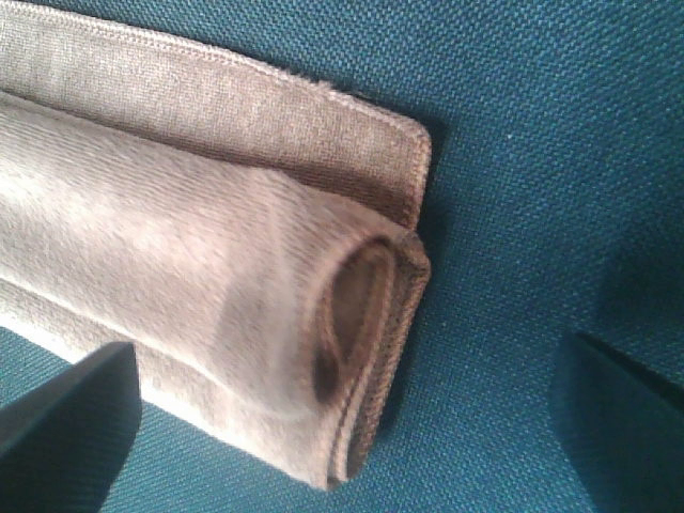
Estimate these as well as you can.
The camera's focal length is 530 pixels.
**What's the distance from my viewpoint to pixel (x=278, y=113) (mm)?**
156mm.

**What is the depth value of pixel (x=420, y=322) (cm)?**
15.7cm.

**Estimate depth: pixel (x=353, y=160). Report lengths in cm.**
14.9cm.

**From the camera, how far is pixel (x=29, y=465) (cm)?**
8.0cm.

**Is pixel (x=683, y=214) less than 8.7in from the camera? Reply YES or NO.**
YES.

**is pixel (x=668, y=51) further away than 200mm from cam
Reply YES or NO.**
NO.

